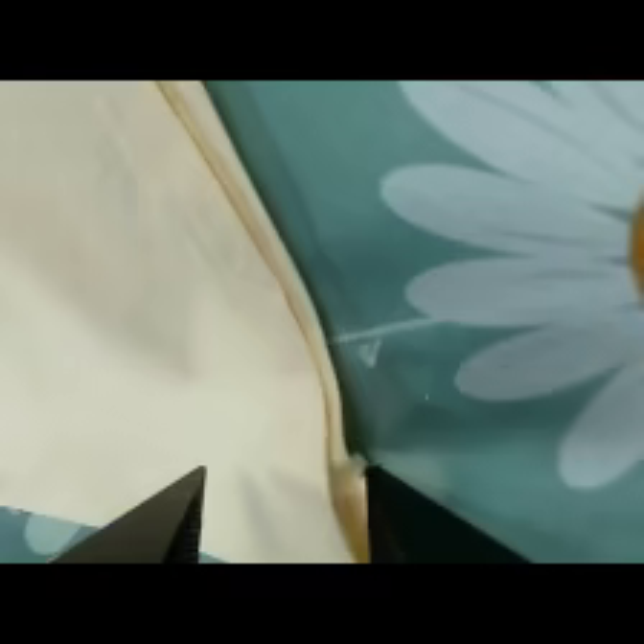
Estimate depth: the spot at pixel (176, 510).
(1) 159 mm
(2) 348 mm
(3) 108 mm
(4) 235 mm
(1)
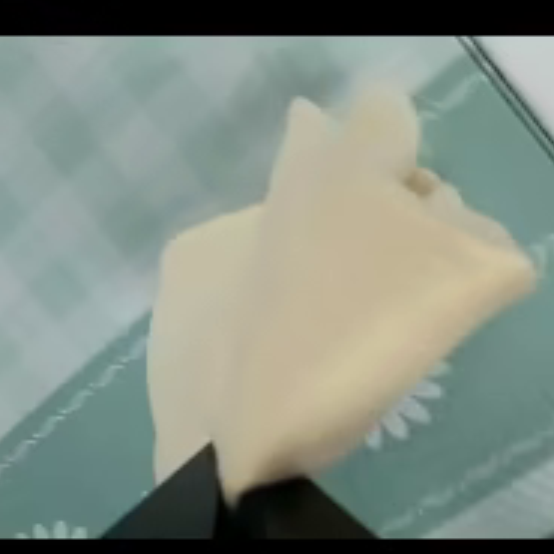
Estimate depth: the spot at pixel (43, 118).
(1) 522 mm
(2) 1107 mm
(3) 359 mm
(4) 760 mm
(1)
